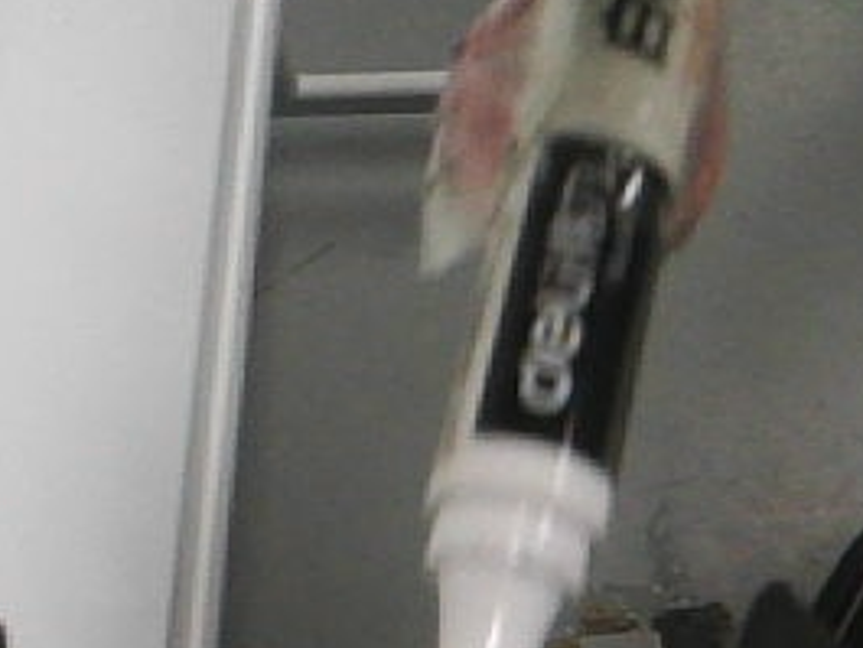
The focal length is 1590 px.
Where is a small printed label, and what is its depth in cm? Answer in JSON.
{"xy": [571, 317], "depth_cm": 13.1}
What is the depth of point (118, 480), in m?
0.428
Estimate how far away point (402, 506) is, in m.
1.160
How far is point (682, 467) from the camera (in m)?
1.140
